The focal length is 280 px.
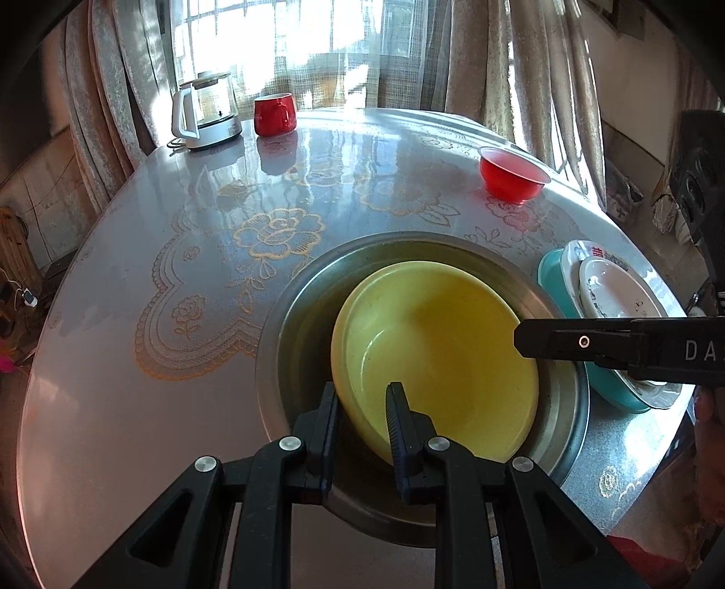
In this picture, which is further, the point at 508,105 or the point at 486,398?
the point at 508,105

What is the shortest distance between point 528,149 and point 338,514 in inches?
46.10

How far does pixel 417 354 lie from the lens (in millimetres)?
159

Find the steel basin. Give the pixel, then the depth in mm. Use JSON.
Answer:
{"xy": [290, 317], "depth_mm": 135}

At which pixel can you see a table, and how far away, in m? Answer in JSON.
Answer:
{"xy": [136, 317], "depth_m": 0.191}

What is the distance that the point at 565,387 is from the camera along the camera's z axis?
12.0 cm

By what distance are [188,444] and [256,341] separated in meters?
0.087

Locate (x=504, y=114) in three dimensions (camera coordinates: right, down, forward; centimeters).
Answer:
(52.2, -73.1, 70.9)

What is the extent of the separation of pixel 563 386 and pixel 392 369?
0.101 metres

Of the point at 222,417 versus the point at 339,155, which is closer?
the point at 222,417

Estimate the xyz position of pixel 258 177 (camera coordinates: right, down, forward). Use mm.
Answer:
(-144, -196, 340)

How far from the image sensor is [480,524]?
0.044 metres

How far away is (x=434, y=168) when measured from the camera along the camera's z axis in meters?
0.376

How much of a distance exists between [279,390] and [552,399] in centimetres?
14.3

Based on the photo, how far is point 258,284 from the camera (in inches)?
8.53

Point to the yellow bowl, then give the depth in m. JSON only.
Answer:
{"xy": [435, 354], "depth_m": 0.160}

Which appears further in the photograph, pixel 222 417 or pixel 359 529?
pixel 222 417

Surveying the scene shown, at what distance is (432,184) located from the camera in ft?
1.116

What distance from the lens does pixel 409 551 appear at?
11.0 cm

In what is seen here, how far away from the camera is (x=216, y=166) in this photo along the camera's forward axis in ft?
1.237
